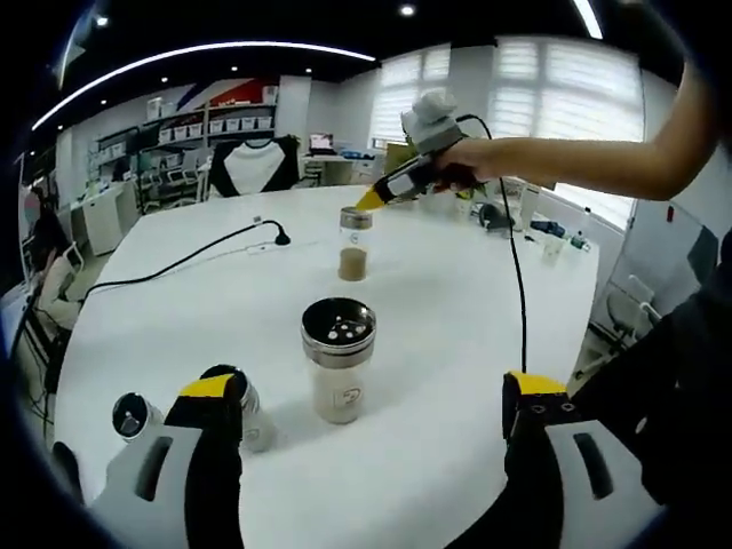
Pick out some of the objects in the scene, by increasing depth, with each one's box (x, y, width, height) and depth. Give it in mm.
1. glass shaker jar: [301, 297, 75, 127]; 154 mm
2. glass shaker jar: [339, 207, 34, 74]; 387 mm
3. white window blind: [369, 45, 82, 101]; 2811 mm
4. laptop: [309, 133, 28, 23]; 2922 mm
5. white storage bin: [188, 122, 14, 15]; 2958 mm
6. white storage bin: [240, 117, 16, 13]; 3498 mm
7. white storage bin: [257, 117, 15, 12]; 3671 mm

